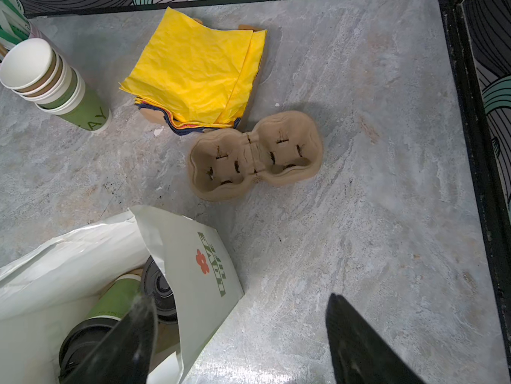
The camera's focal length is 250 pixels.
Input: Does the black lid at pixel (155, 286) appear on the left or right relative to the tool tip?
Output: left
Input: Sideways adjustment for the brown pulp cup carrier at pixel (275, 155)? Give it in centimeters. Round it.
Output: right: 7
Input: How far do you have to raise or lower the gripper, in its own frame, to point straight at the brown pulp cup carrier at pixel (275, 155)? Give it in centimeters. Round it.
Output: down: 9
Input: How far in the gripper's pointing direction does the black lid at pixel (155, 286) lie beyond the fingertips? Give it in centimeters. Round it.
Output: 15
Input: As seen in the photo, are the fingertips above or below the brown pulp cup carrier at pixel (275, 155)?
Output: below
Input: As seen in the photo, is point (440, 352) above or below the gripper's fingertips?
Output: below
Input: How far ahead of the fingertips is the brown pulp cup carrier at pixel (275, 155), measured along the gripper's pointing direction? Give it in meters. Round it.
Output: 0.34
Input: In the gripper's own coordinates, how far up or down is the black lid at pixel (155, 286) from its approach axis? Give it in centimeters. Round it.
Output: down: 17
